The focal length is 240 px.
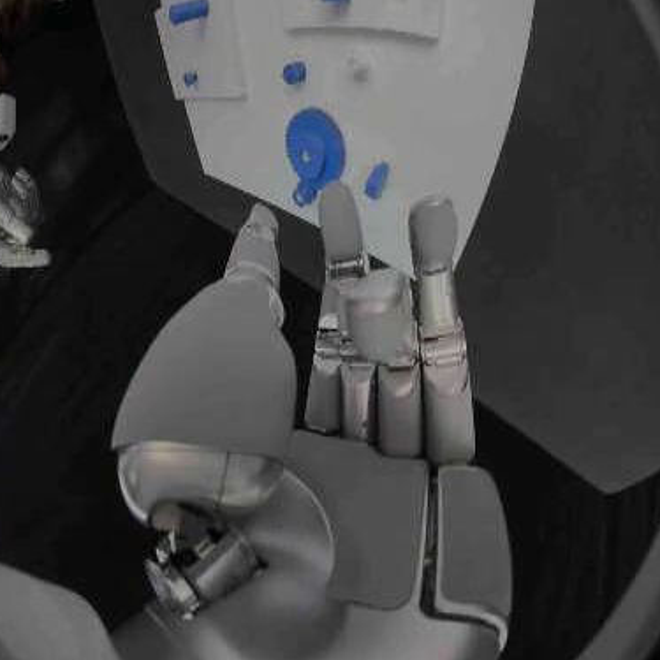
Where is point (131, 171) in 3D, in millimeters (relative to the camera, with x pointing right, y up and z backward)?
(-1050, 658, -873)

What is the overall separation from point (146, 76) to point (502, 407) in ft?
2.29

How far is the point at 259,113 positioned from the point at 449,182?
7.62 inches

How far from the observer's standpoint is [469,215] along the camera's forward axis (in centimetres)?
16.3

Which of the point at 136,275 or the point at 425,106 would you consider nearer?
the point at 425,106

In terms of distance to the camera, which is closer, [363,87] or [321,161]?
[363,87]

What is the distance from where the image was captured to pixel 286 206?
0.908ft

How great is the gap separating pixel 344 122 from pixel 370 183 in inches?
2.03

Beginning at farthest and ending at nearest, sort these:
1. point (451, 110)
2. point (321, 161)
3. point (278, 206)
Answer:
point (278, 206) > point (321, 161) > point (451, 110)

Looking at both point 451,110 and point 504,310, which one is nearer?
point 451,110

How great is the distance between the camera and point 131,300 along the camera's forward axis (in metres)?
0.63

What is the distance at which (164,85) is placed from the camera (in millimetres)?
239

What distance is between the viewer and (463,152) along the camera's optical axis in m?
0.14

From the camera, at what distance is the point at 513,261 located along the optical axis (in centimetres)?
16.6

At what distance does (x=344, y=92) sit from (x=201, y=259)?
72.0cm

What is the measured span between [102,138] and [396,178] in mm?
1333

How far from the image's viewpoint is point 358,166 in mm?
189

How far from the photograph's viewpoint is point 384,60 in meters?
0.12

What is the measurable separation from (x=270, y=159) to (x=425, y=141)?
0.17 metres

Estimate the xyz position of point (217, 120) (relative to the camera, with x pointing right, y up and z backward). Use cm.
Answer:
(-14.0, 21.3, -23.6)

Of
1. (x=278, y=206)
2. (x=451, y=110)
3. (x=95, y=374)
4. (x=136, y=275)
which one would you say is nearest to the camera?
(x=451, y=110)

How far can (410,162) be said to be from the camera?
0.532ft

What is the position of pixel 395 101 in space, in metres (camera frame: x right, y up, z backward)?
(0.050, 0.127, -0.136)
